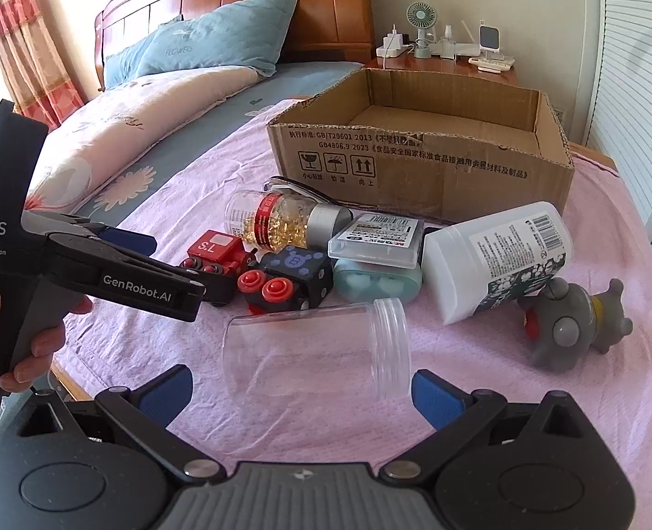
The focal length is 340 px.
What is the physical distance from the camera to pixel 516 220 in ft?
0.533

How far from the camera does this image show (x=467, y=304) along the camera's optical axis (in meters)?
0.164

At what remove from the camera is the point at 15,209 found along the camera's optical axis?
0.320 ft

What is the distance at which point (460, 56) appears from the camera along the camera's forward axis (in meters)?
0.976

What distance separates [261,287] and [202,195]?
20.2 centimetres

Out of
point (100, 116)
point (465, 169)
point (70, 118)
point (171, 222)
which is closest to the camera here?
point (465, 169)

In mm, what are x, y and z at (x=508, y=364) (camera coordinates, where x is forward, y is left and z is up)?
(178, -111, -57)

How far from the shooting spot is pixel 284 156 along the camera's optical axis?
11.44 inches

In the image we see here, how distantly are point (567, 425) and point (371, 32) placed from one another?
1.260m

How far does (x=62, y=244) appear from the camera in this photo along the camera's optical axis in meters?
0.118

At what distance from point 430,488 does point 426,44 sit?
1227 mm

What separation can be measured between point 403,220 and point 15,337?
27.4 centimetres

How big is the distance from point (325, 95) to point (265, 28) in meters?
0.864

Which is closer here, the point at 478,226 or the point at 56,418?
the point at 56,418

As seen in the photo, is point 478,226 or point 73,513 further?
point 478,226

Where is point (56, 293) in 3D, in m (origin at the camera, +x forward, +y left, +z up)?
(0.146, 0.150, -0.013)

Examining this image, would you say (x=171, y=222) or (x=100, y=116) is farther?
(x=100, y=116)

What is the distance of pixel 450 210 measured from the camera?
0.835 feet

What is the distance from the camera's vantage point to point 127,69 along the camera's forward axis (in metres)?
1.323

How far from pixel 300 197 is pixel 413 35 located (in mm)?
1161

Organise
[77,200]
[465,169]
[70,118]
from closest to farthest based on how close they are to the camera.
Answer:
1. [465,169]
2. [77,200]
3. [70,118]

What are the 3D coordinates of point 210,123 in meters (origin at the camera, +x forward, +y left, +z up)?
(0.756, 0.279, 0.355)

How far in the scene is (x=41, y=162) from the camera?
1.802 feet
